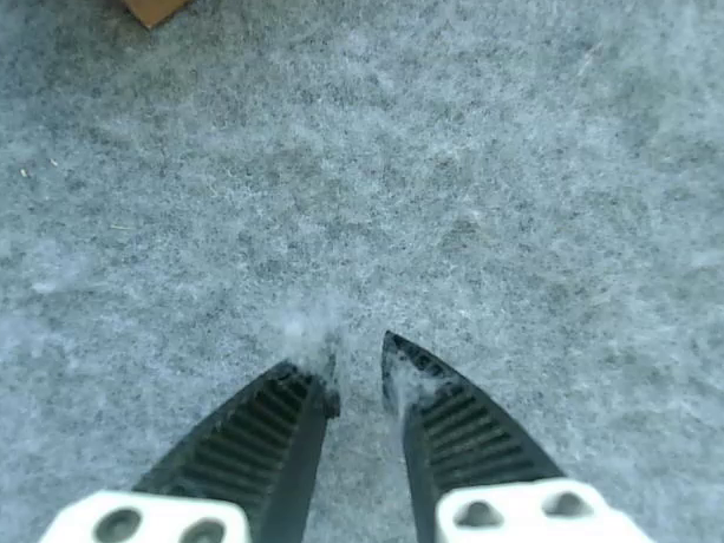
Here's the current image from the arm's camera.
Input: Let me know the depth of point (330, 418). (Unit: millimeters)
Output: 131 millimetres
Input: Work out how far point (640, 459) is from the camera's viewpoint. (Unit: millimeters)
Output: 131 millimetres
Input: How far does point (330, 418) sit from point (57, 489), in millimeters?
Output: 72 millimetres
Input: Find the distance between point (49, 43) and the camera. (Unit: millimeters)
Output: 143 millimetres
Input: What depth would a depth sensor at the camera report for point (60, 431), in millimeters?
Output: 136 millimetres
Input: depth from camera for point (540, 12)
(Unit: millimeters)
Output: 139 millimetres
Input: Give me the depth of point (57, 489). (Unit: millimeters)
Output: 135 millimetres
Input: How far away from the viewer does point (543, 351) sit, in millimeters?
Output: 133 millimetres
